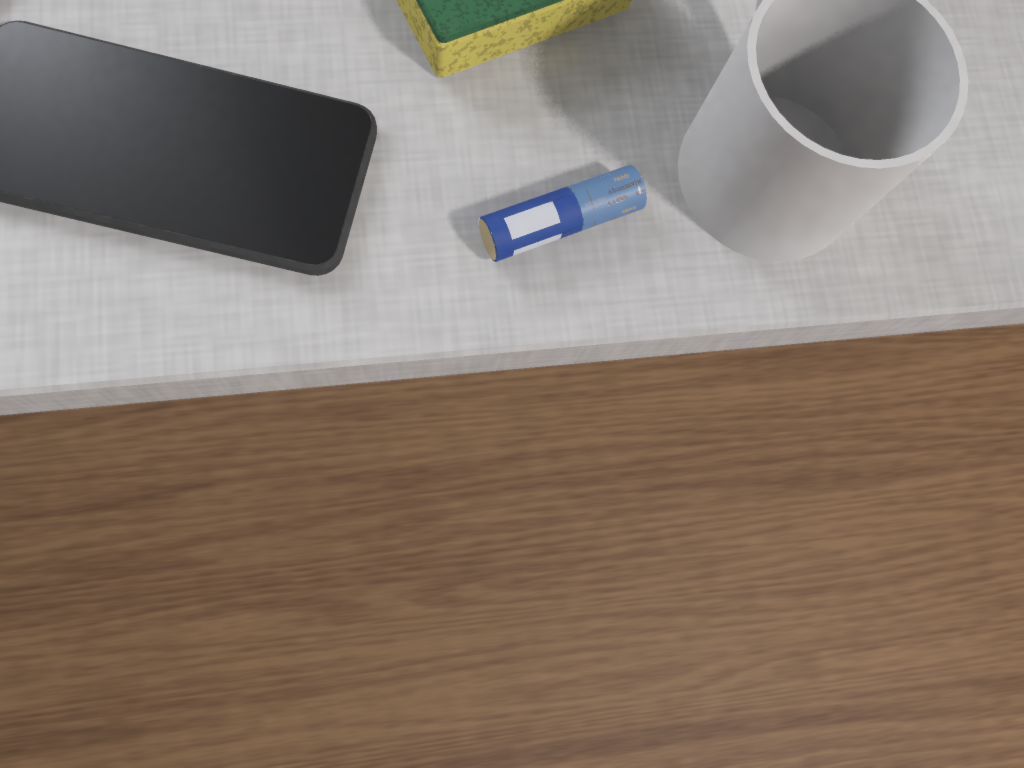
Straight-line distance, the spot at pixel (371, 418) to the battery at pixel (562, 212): 37.2 inches.
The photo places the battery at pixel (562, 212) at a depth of 13.5 inches.
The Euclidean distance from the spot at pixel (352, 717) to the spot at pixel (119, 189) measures 37.9 inches.
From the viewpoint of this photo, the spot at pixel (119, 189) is 13.2 inches away.
